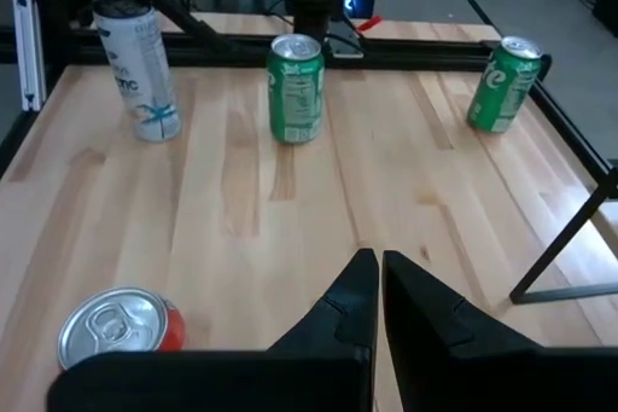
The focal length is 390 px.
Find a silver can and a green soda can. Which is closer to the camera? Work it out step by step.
Silver can: at (126, 17), depth: about 37.7 cm
Green soda can: at (509, 77), depth: about 50.4 cm
Compare the depths: 37.7 < 50.4
Closer: silver can
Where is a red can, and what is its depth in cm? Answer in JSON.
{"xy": [126, 320], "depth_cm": 21.8}
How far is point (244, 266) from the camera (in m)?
0.386
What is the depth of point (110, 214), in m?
0.408
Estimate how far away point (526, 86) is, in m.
0.515
